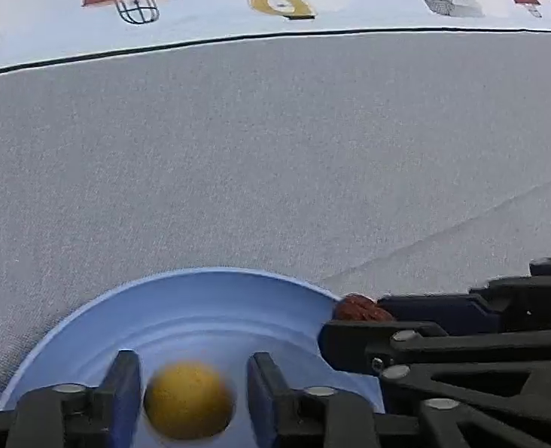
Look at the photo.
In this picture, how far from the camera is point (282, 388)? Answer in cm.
around 11.8 cm
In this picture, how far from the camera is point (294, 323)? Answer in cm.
around 25.6 cm
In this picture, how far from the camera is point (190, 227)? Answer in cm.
around 29.0 cm
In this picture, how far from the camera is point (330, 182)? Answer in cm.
around 34.7 cm
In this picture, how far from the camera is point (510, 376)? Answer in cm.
around 11.7 cm
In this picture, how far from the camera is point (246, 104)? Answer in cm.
around 37.1 cm
